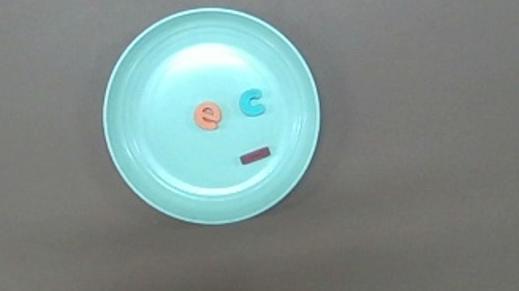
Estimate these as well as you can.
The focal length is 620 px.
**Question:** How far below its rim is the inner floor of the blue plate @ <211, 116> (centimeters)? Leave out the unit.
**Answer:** 2

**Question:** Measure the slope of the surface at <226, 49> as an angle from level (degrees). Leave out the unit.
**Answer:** 6

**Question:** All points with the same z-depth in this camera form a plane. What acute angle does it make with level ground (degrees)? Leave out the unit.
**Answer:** 7

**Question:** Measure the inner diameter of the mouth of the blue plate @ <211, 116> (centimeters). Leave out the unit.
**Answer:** 19

